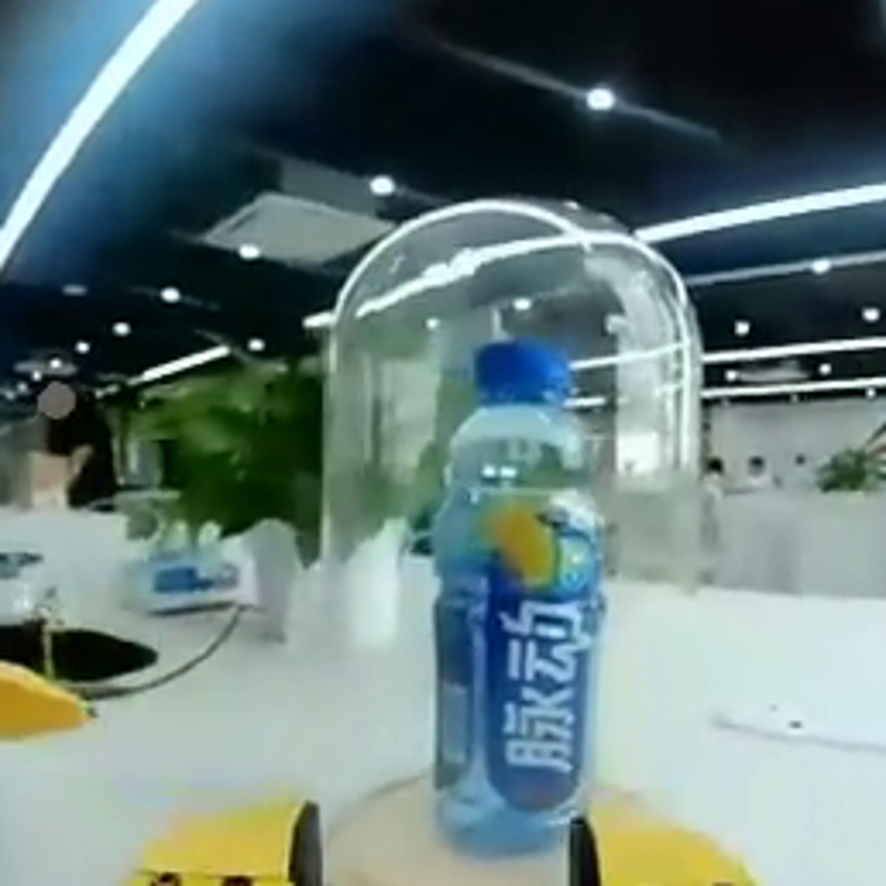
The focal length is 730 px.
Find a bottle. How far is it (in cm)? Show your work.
Position in the image: (513, 523)
Edges: (437, 597), (602, 597)
Size in the image = 602 − 437 = 165 px
Physical size ≈ 6.4 cm
Distance = focal length × physical size ÷ size in the image = 730 × 6.4 ÷ 165 = 28.3 cm
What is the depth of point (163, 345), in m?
4.951
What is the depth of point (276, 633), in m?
0.760
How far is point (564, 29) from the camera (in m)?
2.656
